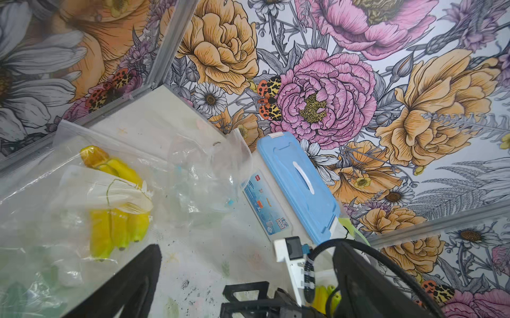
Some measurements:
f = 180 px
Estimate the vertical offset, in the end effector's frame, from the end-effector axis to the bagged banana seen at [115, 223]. Down by 147 mm.
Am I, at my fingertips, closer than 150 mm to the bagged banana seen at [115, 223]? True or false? False.
